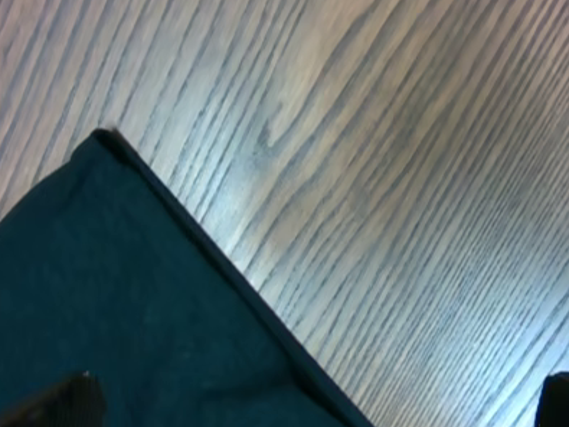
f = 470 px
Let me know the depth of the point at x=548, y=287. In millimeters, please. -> approx. 220mm
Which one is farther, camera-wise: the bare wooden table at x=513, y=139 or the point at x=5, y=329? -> the point at x=5, y=329
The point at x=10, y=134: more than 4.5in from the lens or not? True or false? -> true
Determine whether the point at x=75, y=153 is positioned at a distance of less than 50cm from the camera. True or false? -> true
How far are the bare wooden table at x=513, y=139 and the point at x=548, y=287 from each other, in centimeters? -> approx. 8cm
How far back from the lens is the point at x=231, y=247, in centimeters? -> approx. 23cm
